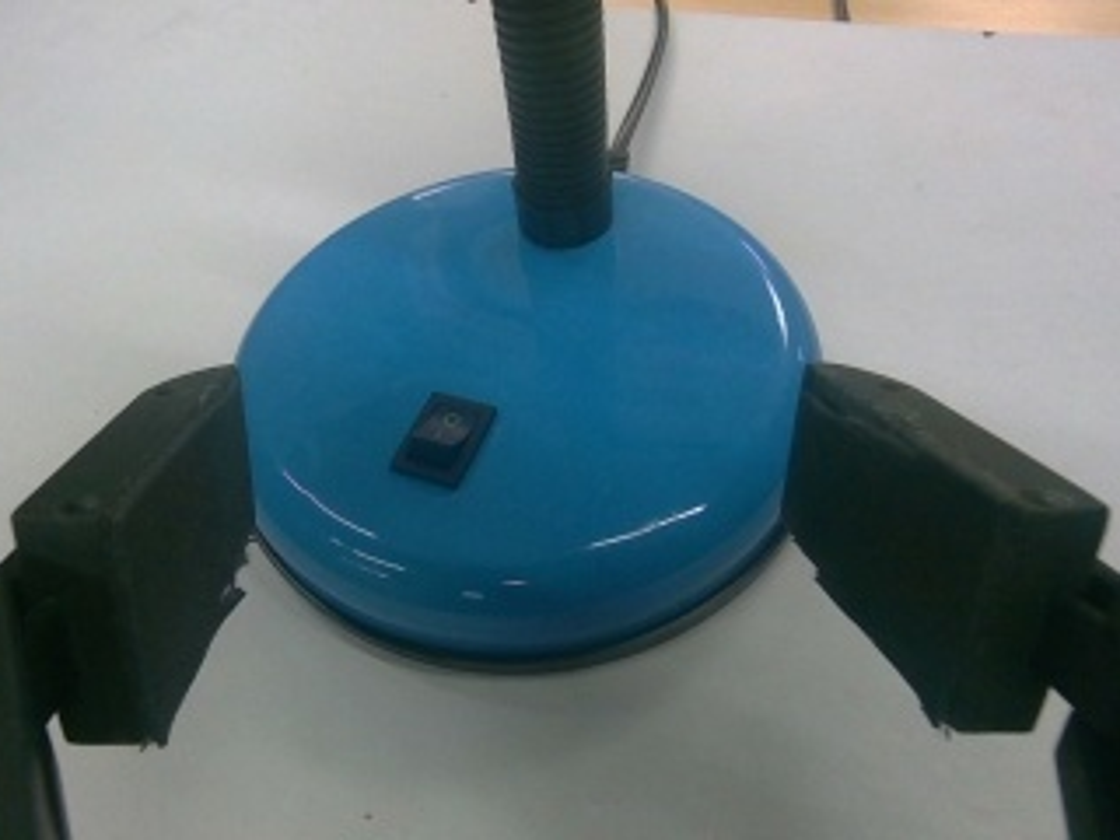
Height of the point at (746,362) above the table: 2.4 cm
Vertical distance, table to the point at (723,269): 2.5 cm
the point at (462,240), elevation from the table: 2.6 cm
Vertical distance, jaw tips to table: 5.9 cm
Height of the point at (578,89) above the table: 6.7 cm
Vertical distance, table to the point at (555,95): 6.6 cm
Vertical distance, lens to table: 15.1 cm
